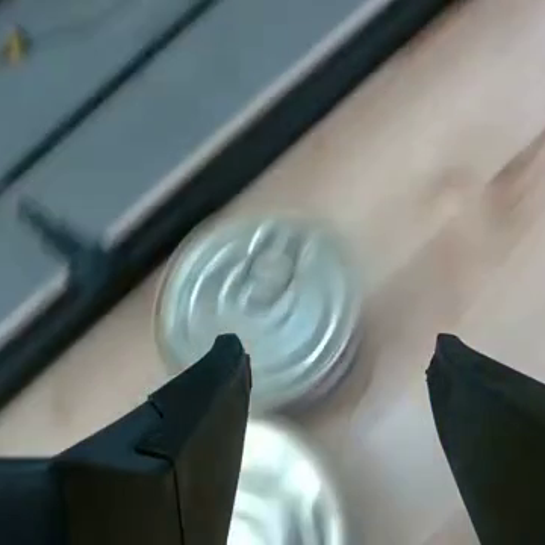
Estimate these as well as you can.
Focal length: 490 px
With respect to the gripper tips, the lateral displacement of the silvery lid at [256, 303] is 2.5 cm to the left.
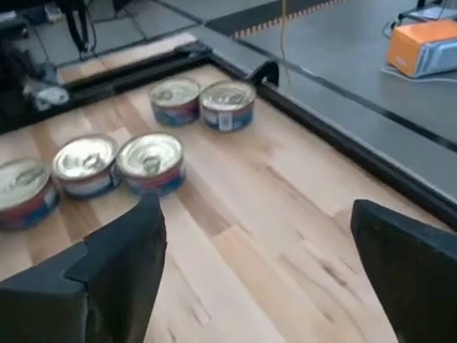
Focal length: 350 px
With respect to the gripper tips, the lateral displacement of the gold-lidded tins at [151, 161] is 11.2 cm to the left.
